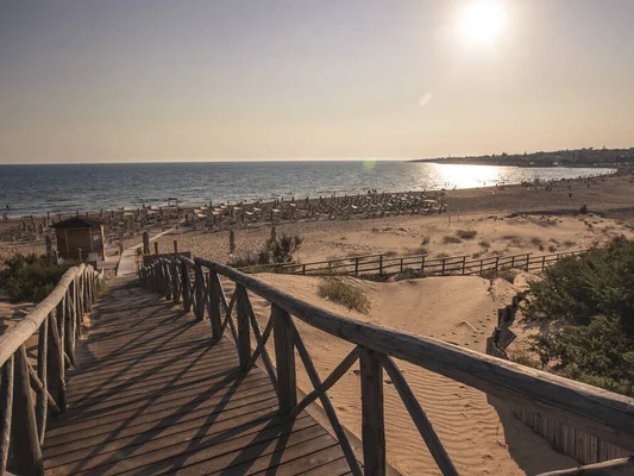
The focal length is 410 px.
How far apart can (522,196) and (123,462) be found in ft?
206

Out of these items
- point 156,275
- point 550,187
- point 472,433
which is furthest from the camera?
point 550,187

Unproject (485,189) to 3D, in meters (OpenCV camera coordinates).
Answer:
(29.57, -8.43, 73.27)

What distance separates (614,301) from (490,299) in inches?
224

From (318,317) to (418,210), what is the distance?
43316 mm

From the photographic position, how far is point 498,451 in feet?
17.5

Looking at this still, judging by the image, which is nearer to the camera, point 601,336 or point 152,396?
point 152,396

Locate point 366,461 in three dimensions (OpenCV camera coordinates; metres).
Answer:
(0.30, 1.36, 2.54)

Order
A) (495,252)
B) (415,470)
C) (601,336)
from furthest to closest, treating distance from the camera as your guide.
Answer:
1. (495,252)
2. (601,336)
3. (415,470)

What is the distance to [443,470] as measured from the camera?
200 cm

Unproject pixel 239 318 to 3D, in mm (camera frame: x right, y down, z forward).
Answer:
(-852, 883, 4539)

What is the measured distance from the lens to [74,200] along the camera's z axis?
6570 centimetres

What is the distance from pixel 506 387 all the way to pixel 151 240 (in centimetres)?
3071

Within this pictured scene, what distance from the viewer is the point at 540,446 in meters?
5.26

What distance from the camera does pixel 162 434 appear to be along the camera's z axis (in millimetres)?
3297

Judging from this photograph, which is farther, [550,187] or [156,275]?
[550,187]

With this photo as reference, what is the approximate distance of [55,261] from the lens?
13.9m

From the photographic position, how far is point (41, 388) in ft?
10.1

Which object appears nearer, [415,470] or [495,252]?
[415,470]

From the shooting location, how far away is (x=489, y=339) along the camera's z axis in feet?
24.8

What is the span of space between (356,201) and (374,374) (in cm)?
4864

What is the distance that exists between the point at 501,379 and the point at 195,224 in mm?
36328

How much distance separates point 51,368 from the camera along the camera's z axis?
368 centimetres
